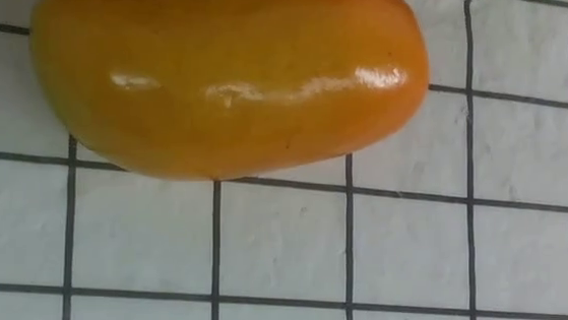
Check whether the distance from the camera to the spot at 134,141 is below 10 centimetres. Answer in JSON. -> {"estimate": false}
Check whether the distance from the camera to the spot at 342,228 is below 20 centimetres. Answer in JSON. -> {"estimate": false}
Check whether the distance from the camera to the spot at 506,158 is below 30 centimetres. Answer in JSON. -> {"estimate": false}
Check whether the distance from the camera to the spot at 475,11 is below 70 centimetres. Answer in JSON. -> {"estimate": true}
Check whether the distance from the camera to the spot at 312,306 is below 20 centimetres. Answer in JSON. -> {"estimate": false}
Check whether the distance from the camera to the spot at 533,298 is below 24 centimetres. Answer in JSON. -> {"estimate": false}
